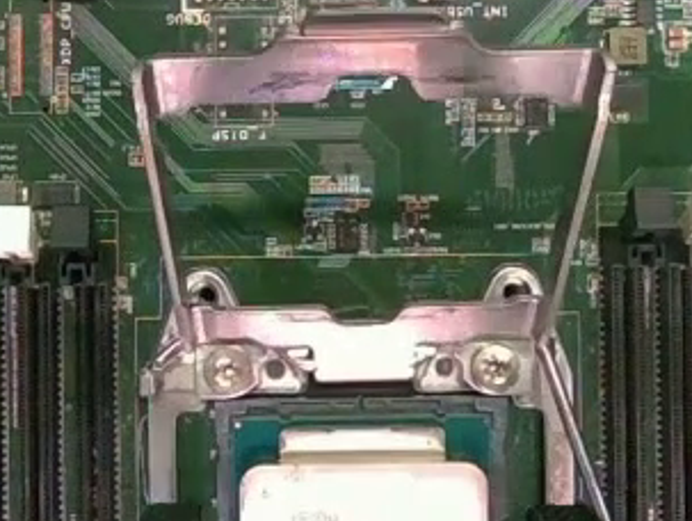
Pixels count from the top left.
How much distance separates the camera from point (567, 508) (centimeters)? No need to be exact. 14
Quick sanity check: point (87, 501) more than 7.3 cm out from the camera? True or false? true
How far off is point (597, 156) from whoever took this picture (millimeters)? 165
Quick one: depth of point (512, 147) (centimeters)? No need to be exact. 17
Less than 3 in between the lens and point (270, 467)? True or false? false
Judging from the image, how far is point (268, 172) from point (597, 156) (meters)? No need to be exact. 0.06
